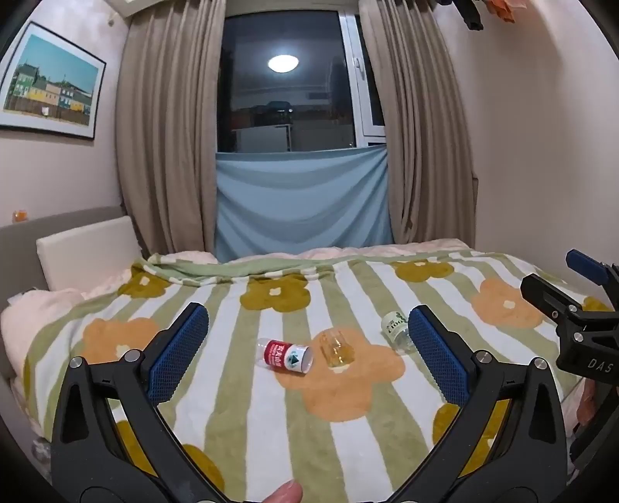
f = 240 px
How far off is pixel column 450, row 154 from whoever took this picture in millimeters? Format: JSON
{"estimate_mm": 1220}
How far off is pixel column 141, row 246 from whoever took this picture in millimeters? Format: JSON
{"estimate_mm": 1060}
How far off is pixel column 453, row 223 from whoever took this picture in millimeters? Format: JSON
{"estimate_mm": 1318}
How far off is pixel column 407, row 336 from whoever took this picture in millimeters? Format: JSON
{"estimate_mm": 466}
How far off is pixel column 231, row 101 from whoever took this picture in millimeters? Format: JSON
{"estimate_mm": 1259}
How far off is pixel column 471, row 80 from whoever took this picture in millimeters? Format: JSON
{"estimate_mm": 971}
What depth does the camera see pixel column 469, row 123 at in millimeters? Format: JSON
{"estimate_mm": 1125}
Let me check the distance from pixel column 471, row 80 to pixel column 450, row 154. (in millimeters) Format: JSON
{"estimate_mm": 534}
